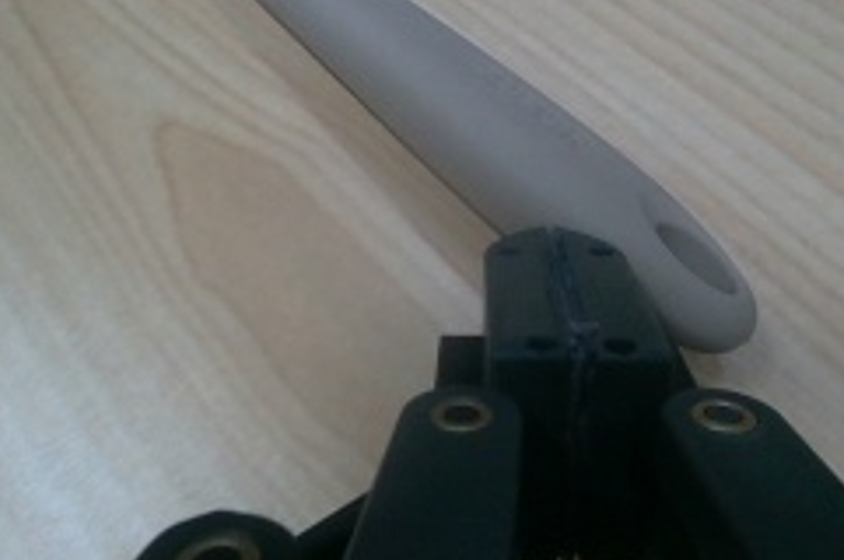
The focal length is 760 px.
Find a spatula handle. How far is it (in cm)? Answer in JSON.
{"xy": [432, 71], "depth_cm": 10.3}
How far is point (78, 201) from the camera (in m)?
0.127
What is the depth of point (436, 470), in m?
0.065
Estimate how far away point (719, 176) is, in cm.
12.8
